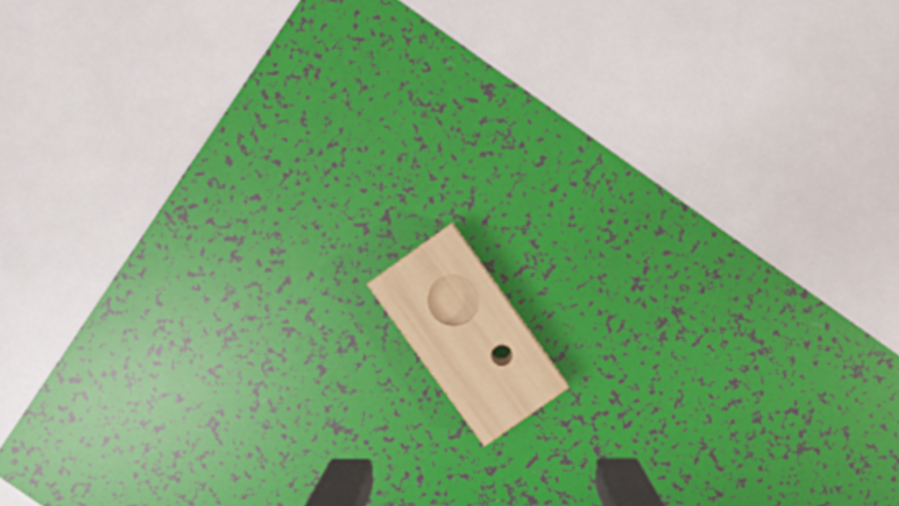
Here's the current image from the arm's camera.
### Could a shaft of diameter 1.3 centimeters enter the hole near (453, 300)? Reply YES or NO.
YES.

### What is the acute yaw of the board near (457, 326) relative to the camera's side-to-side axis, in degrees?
54°.

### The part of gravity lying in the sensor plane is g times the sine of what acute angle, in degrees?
5°.

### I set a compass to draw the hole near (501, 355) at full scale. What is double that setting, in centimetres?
1.0 centimeters.

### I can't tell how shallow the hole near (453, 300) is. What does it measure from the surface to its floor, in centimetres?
0.4 centimeters.

